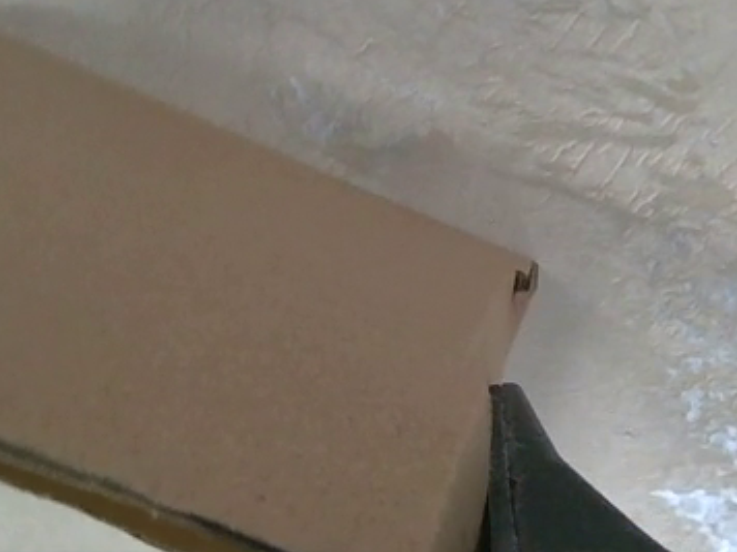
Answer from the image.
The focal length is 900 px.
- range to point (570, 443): 24.2 cm
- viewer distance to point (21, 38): 25.8 cm
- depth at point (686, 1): 21.8 cm
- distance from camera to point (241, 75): 24.7 cm
